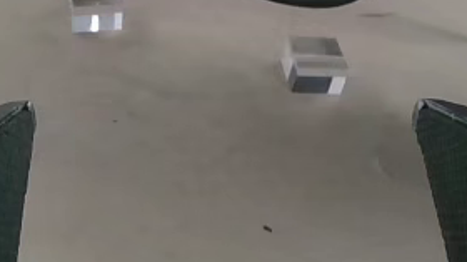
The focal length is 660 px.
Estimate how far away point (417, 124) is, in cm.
10.6
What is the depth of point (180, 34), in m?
0.385
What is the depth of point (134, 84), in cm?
34.8
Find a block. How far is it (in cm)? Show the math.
Pixel: (316, 65)
Endpoints: (282, 65), (346, 65)
Apparent span = 346 - 282 = 64 px
Physical span ≈ 3.3 cm
Depth = focal length * physical span / apparent span = 660 * 3.3 / 64 = 34.0 cm
